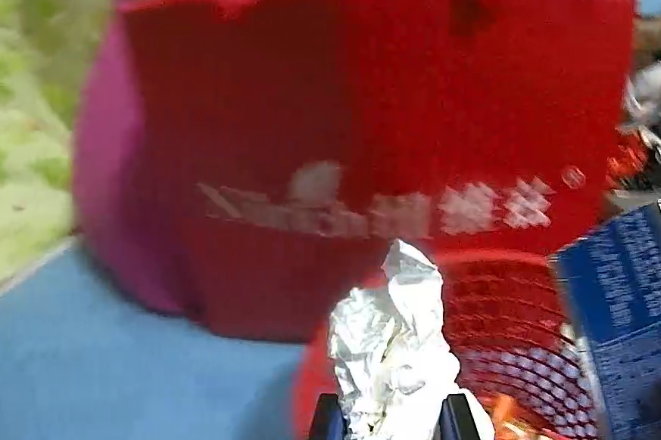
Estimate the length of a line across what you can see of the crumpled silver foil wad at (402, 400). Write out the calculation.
True size ≈ 2.6 cm
Edge pixels: (340, 405), (445, 398)
Size in pixels = √((445 − 340)² + (405 − 398)²) = 105 px
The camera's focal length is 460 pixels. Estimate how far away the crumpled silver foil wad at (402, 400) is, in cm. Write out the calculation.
Distance from the camera = focal length × true size ÷ size in pixels = 460 × 2.6 ÷ 105 = 11.4 cm
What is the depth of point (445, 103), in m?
0.235
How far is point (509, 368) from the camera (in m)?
0.362
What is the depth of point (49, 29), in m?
0.559
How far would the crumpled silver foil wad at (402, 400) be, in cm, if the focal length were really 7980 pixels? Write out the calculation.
Distance from the camera = focal length × true size ÷ size in pixels = 7980 × 2.6 ÷ 105 = 197.6 cm
